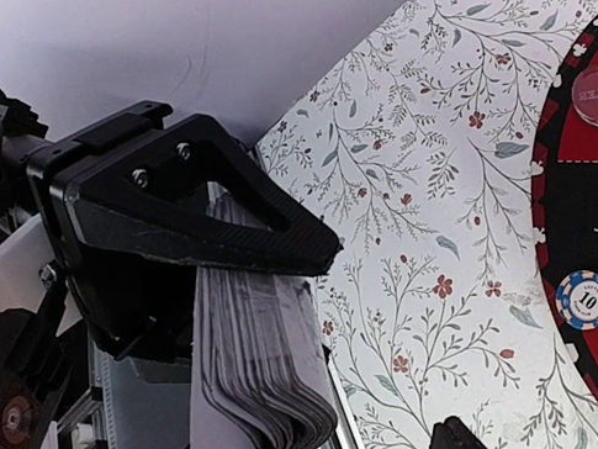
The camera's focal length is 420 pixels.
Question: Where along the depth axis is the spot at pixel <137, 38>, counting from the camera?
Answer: About 51.2 centimeters from the camera.

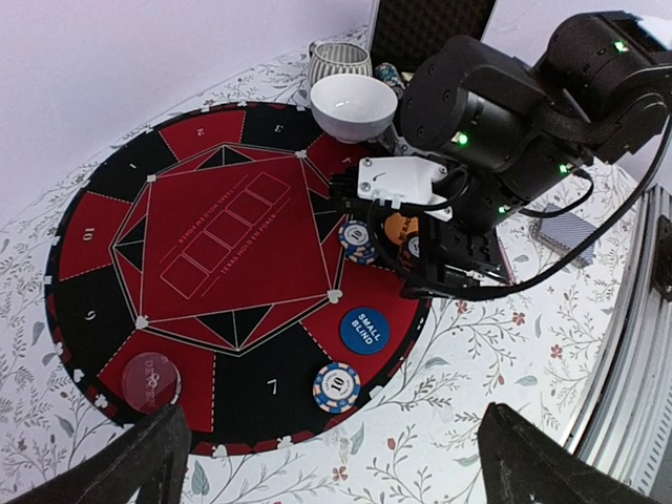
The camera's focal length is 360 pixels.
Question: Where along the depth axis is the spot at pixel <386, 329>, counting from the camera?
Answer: About 34.5 centimeters from the camera.

